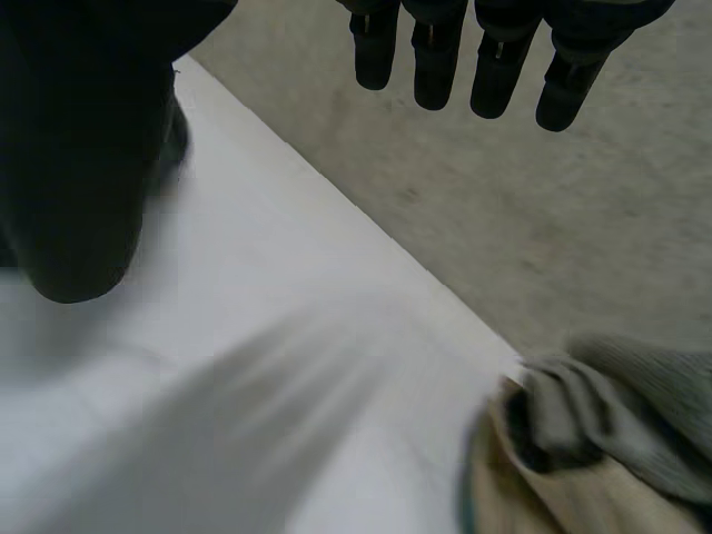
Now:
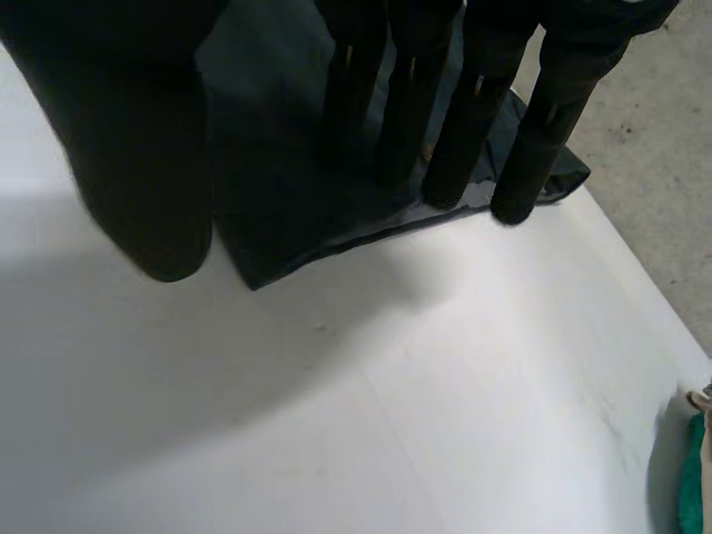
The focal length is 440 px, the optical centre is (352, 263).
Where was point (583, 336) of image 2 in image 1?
[393, 390]
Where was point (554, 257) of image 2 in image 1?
[363, 328]
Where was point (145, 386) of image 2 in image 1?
out of view
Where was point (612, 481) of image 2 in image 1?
[422, 505]
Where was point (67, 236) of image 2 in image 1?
out of view
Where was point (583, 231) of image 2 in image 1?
[392, 288]
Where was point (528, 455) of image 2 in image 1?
[345, 517]
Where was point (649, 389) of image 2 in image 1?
[457, 410]
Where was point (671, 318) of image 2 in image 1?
[482, 332]
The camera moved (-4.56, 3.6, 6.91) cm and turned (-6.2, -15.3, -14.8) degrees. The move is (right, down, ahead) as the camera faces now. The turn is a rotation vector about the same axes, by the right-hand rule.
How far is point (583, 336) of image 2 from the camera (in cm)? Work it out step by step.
Same point in image 1: (393, 390)
Lens distortion: small
Corrected for the turn = (393, 390) rotated by (6.2, 15.3, 14.8) degrees = (484, 367)
Shift in x = 484 - 583 = -99 px
Pixels from centre = 484 - 352 = 132 px
Depth = (focal length * move right - pixels from centre * move ahead) / shift = (440 * (-4.56) - 132 * 6.91) / (-99) = (-2006.4 - 912.12) / (-99) = -2918.52 / (-99) = 29.5 cm
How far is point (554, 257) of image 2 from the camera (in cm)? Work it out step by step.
Same point in image 1: (363, 328)
Lens distortion: small
Corrected for the turn = (363, 328) rotated by (6.2, 15.3, 14.8) degrees = (471, 298)
Shift in x = 471 - 554 = -83 px
Pixels from centre = 471 - 352 = 119 px
Depth = (focal length * move right - pixels from centre * move ahead) / shift = (440 * (-4.56) - 119 * 6.91) / (-83) = (-2006.4 - 822.29) / (-83) = -2828.69 / (-83) = 34.1 cm
